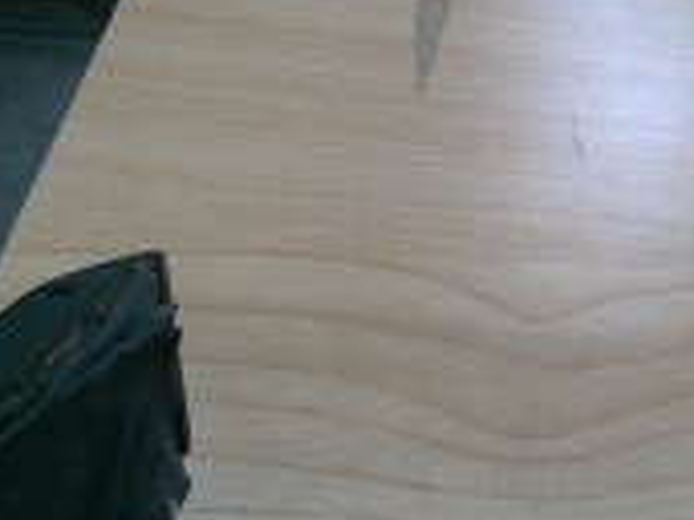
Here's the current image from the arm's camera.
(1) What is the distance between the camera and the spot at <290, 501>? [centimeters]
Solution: 13.1 cm
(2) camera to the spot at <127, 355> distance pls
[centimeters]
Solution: 7.9 cm
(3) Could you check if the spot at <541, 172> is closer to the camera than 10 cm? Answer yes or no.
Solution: No
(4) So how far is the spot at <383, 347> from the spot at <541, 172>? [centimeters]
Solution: 5.8 cm
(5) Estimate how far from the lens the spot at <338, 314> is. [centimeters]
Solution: 15.6 cm
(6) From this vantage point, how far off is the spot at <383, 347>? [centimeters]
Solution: 15.1 cm
